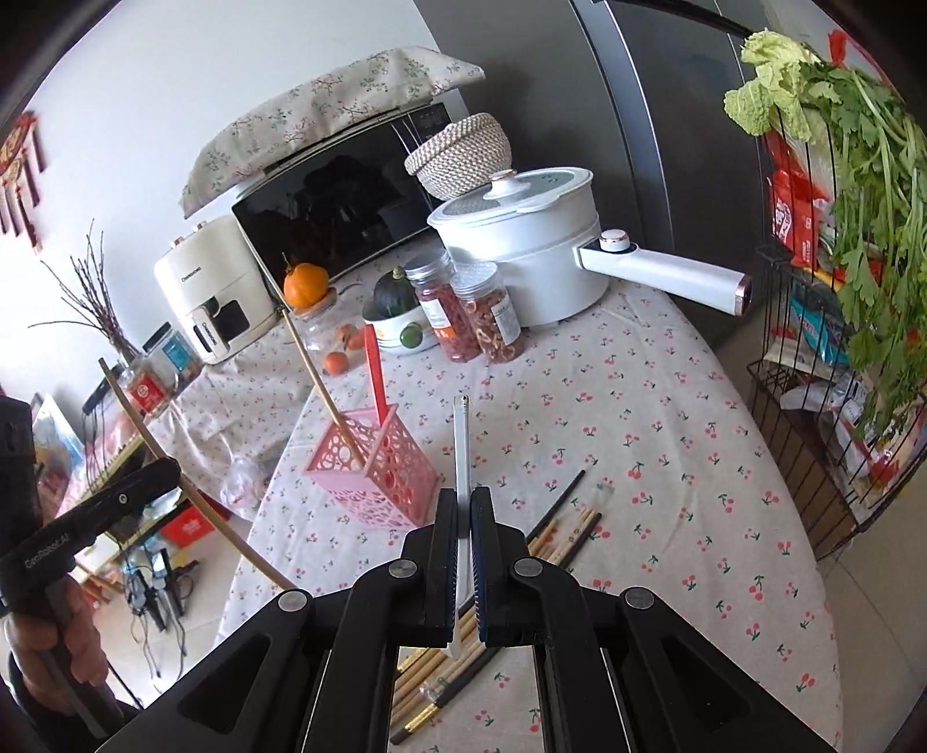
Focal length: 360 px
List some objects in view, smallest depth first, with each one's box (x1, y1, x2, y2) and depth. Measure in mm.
- red chopstick: [364, 324, 388, 426]; 291 mm
- pink plastic basket: [305, 405, 438, 528]; 295 mm
- white electric pot: [428, 167, 750, 327]; 362 mm
- glass jar: [451, 262, 527, 363]; 385 mm
- glass jar: [404, 248, 481, 363]; 399 mm
- woven basket: [404, 113, 512, 200]; 423 mm
- orange pumpkin: [283, 262, 329, 310]; 498 mm
- dark green pumpkin: [373, 266, 419, 318]; 508 mm
- black microwave oven: [232, 104, 451, 301]; 553 mm
- white air fryer: [154, 215, 277, 364]; 560 mm
- glass jar: [294, 287, 366, 376]; 565 mm

